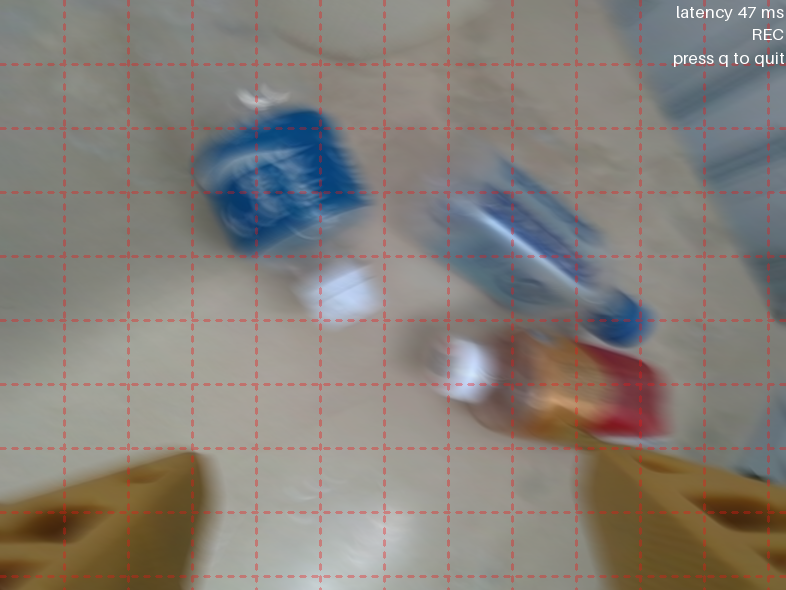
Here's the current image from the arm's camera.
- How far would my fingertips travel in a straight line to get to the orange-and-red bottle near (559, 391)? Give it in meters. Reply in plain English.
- Distance from the claw tips to the orange-and-red bottle near (559, 391) is estimated at 0.166 metres.
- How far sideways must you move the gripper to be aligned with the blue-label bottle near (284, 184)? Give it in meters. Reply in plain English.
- To be in line with the blue-label bottle near (284, 184), the fingertips should slide 0.043 metres left.
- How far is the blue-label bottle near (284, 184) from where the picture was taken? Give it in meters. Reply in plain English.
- Relative to the camera, the blue-label bottle near (284, 184) sits at a depth of 0.189 metres.
